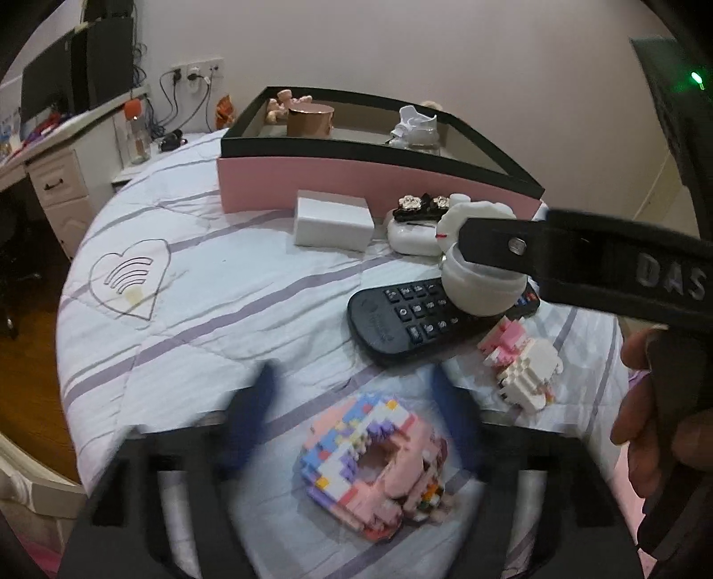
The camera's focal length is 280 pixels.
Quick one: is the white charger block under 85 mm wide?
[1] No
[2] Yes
2
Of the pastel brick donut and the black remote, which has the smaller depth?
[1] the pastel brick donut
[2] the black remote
1
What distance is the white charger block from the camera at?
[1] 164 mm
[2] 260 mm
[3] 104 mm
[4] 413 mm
1
